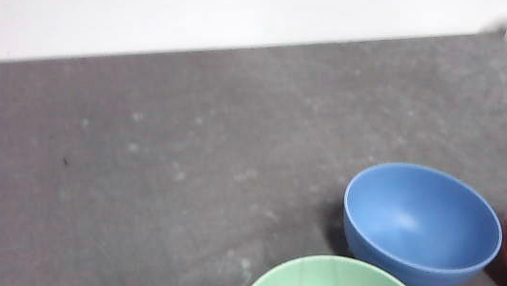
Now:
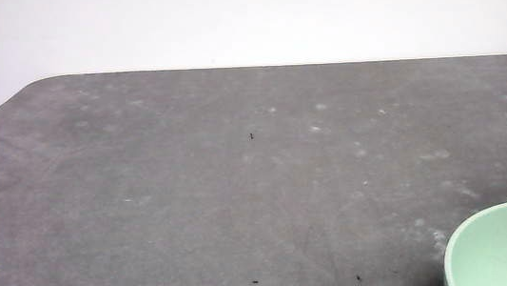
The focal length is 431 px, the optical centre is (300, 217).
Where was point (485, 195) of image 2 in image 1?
[283, 217]
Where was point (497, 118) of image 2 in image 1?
[298, 127]
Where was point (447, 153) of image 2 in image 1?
[256, 172]
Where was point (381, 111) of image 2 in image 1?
[199, 120]
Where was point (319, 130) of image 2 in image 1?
[137, 148]
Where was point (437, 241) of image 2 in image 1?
[243, 270]
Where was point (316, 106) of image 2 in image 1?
[132, 115]
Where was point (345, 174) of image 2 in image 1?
[166, 205]
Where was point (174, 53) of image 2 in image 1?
out of view
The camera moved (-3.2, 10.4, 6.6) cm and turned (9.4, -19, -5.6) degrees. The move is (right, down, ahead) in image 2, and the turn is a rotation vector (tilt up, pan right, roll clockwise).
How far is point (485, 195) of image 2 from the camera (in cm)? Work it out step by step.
Same point in image 1: (283, 217)
Lens distortion: small
Corrected for the turn = (283, 217) rotated by (-9.4, 19, 5.6) degrees = (427, 296)
Parallax in y = 296 − 195 = 101 px
Pixels from centre = 296 − 217 = 79 px
Depth = (focal length × move down − pixels from centre × move ahead) / parallax = (431 × 10.4 − 79 × 6.6) / 101 = (4482.4 − 521.4) / 101 = 3961 / 101 = 39.2 cm
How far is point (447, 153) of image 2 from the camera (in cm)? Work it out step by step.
Same point in image 1: (256, 172)
Lens distortion: small
Corrected for the turn = (256, 172) rotated by (-9.4, 19, 5.6) degrees = (402, 246)
Parallax in y = 246 − 153 = 93 px
Pixels from centre = 246 − 217 = 29 px
Depth = (focal length × move down − pixels from centre × move ahead) / parallax = (431 × 10.4 − 29 × 6.6) / 93 = (4482.4 − 191.4) / 93 = 4291 / 93 = 46.1 cm
